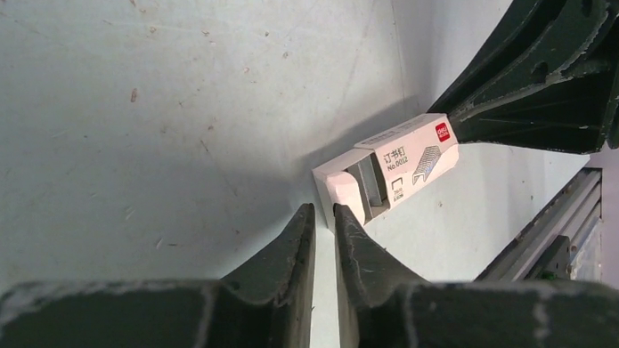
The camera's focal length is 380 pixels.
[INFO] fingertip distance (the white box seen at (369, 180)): 2.6 cm
